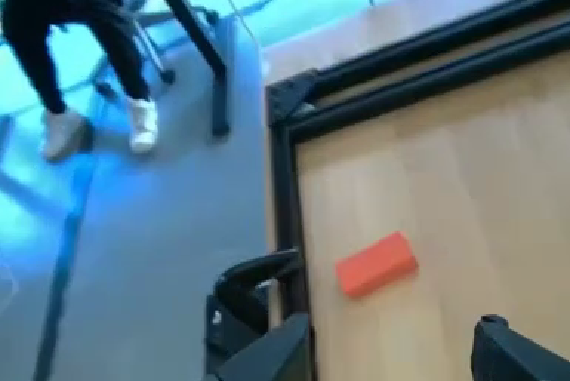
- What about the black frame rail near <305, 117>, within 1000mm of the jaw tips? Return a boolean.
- True
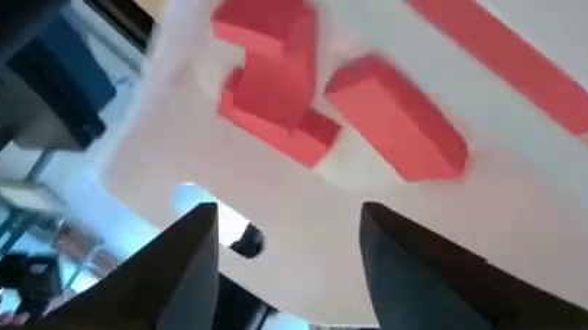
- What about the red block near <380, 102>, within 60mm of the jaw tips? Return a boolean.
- False
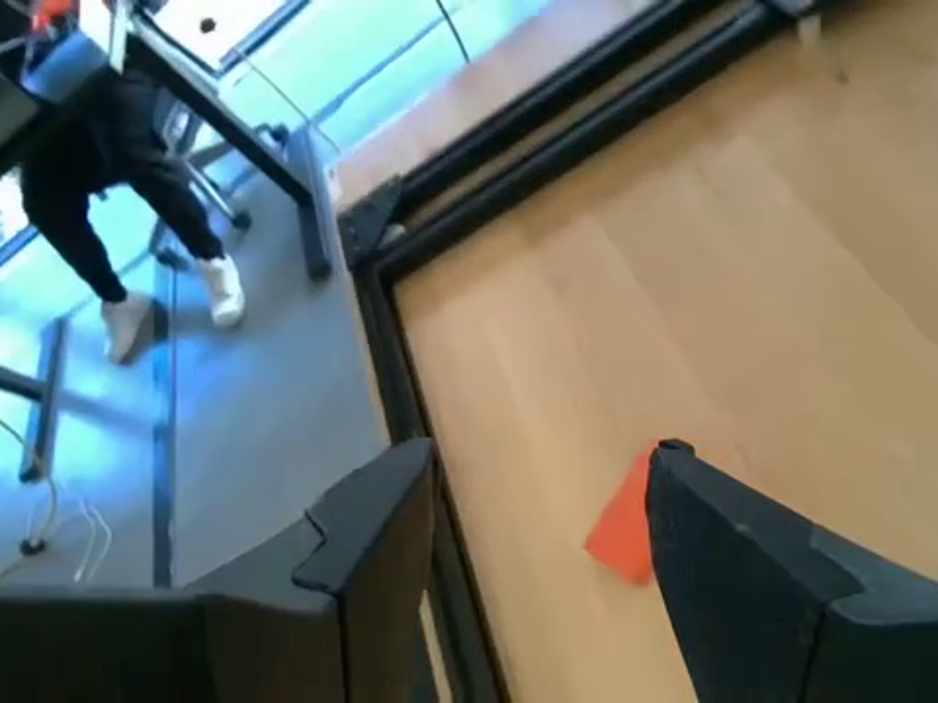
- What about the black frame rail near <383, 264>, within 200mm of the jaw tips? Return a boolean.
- False
